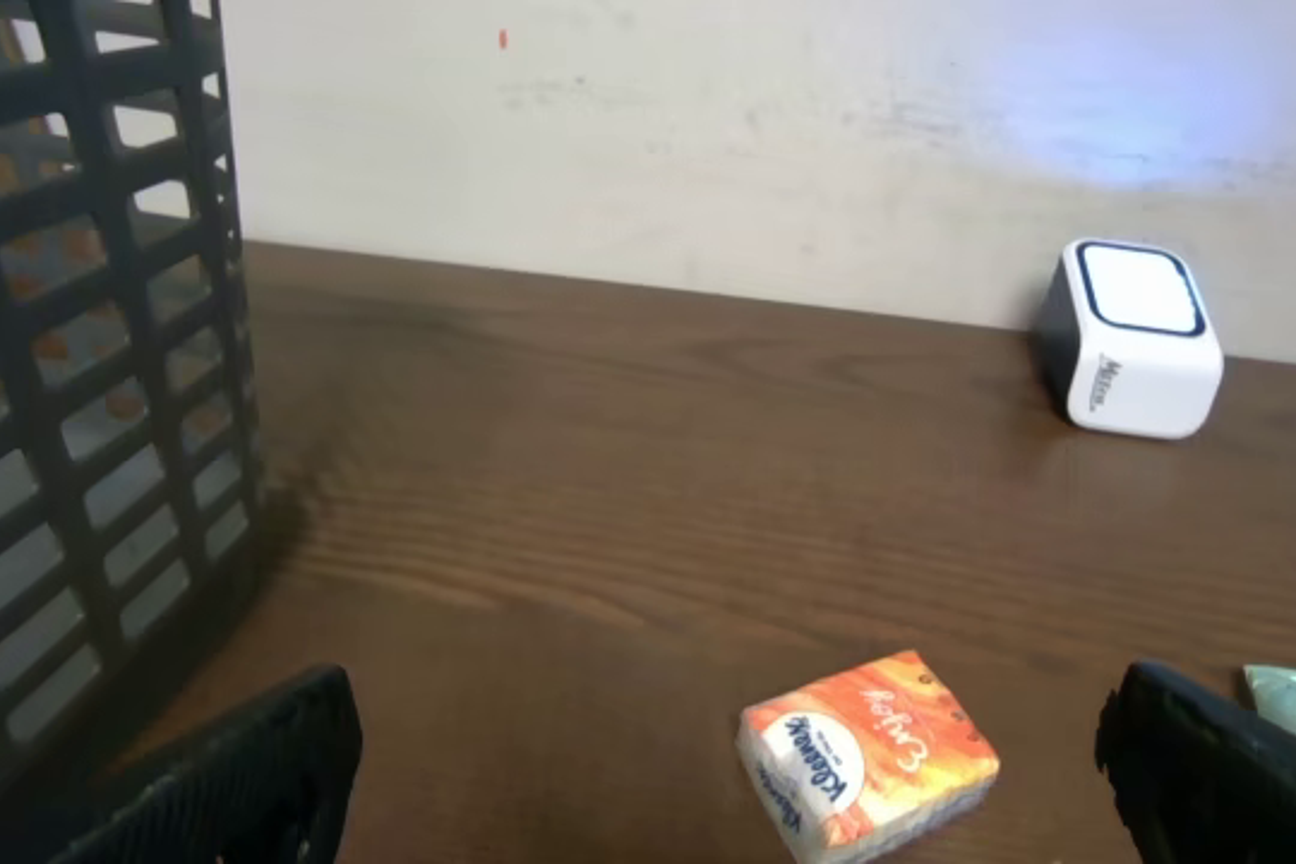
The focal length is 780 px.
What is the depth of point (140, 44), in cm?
20.7
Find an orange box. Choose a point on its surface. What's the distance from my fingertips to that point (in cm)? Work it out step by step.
Where the fingertips would meet: pixel (717, 710), depth ≈ 9.5 cm
Orange box: pixel (867, 752), depth ≈ 24.1 cm
Ahead = object depth - fingertip depth = 24.1 - 9.5 = 14.6 cm
Right of the fingertips ≈ 4.5 cm
Down from the fingertips ≈ 6.5 cm
Total distance = √(ahead² + right² + down²) = √(14.6² + 4.5² + 6.5²) = 16.6 cm
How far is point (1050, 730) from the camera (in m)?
0.29
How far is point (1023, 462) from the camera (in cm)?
45.0
